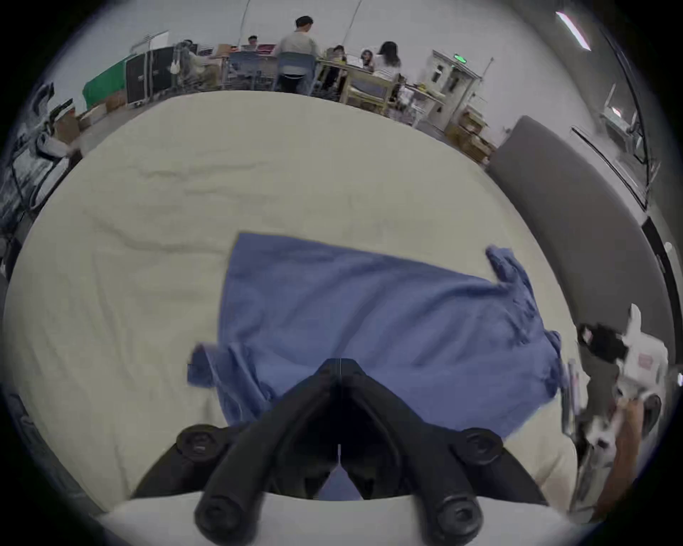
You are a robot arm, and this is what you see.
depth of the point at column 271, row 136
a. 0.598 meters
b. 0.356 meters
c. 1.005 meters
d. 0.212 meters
b. 0.356 meters
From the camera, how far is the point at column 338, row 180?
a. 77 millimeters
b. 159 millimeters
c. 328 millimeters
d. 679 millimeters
c. 328 millimeters
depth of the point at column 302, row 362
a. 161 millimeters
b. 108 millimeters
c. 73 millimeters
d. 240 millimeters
a. 161 millimeters
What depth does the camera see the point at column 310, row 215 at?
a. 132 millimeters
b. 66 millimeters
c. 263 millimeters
c. 263 millimeters
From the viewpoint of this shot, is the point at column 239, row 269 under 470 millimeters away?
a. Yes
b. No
a. Yes
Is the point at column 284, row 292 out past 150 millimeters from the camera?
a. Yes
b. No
a. Yes
